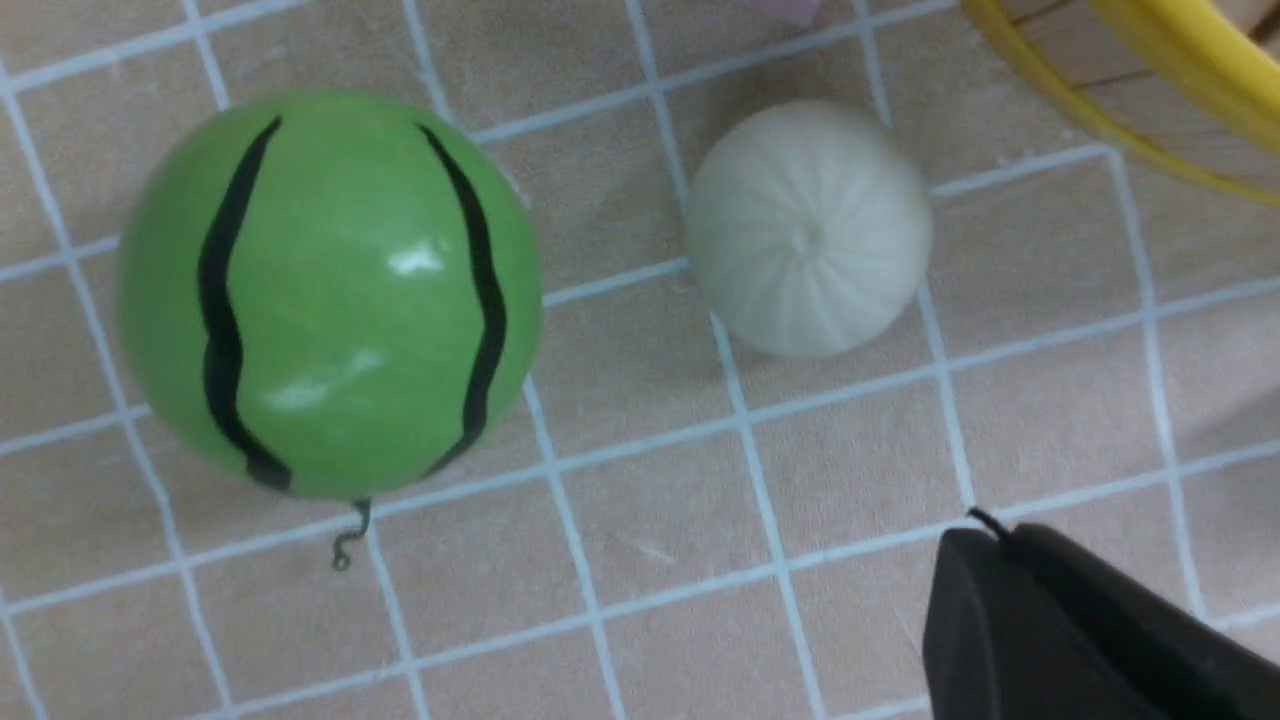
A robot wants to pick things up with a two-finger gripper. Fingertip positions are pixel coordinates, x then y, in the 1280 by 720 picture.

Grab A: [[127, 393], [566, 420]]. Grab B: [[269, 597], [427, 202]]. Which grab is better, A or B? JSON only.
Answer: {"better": "A", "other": "finger_hits_object"}

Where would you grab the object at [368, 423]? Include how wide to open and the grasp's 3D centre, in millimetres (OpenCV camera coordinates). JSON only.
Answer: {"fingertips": [[288, 56], [406, 520]], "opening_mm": 90, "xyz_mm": [-56, -14, 172]}

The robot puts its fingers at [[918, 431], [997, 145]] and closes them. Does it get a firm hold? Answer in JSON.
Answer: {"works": false, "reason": "slips"}

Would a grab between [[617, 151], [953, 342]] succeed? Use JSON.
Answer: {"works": true}

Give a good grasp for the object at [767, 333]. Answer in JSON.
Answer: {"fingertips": [[794, 393], [809, 58]]}

